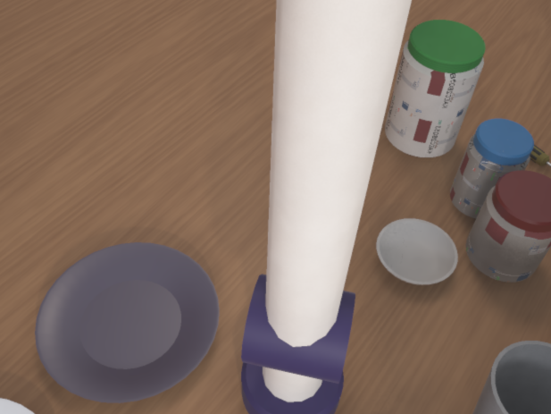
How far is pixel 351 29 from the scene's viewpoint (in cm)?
21.3

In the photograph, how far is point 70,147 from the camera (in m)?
0.724

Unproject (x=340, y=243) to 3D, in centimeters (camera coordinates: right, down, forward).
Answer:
(3.5, 2.0, 32.6)

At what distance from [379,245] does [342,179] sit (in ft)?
1.174

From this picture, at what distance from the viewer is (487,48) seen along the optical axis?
0.888 m

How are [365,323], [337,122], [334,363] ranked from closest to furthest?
[337,122], [334,363], [365,323]

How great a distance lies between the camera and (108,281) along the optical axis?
0.597 meters

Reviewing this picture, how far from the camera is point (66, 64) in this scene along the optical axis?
0.826 meters

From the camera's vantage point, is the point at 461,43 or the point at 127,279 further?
the point at 461,43

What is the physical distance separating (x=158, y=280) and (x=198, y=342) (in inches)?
3.40

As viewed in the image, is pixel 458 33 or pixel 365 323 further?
pixel 458 33

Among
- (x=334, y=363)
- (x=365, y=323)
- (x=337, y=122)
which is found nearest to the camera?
(x=337, y=122)

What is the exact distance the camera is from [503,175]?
58.6cm

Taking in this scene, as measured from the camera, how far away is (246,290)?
60.4 cm

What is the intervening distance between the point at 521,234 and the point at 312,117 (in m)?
0.383

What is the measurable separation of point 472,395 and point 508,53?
54.8cm

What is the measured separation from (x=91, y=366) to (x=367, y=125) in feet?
1.283

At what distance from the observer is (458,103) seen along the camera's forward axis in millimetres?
667

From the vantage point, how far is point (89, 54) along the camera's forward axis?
0.843m

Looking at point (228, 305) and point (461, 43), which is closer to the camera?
point (228, 305)

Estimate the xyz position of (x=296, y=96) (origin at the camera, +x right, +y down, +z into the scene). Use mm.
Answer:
(9, -45, 245)

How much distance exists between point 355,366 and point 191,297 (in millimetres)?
170

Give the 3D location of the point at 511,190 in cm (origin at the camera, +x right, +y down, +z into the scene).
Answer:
(22.5, -1.6, 57.2)
